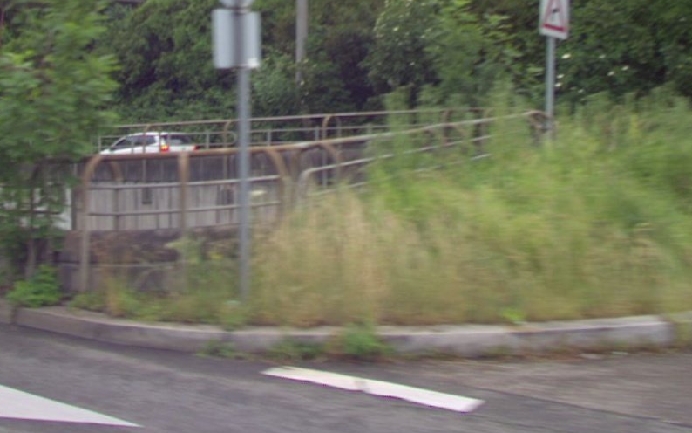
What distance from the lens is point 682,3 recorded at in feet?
73.7

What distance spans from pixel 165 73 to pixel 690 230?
27842mm

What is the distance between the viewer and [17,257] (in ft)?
25.8

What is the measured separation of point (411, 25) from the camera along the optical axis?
81.1 ft

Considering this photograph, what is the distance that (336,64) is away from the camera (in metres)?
26.0

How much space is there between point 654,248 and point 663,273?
0.81 ft

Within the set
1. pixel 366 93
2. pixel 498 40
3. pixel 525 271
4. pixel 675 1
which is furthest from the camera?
pixel 366 93

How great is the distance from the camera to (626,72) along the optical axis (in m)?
22.8

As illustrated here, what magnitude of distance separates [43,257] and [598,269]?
4668 mm

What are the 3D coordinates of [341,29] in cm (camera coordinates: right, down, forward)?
(-19, -527, 2531)

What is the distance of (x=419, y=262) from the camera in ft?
22.6

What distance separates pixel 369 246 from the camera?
7.07 m

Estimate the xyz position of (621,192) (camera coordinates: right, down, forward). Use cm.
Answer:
(219, -22, 772)

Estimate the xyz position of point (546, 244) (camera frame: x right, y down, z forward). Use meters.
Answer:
(1.49, 0.19, 7.21)

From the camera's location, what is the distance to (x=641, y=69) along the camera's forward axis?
2345 centimetres

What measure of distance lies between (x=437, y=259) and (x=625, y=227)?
1502mm

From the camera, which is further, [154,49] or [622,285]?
[154,49]

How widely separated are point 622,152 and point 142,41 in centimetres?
2569

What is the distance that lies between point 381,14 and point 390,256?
63.8ft

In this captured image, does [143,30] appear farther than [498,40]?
Yes

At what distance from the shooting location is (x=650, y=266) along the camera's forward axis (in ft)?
23.8

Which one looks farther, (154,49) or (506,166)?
(154,49)

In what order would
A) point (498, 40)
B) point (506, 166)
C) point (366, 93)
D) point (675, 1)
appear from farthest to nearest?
point (366, 93) → point (675, 1) → point (498, 40) → point (506, 166)
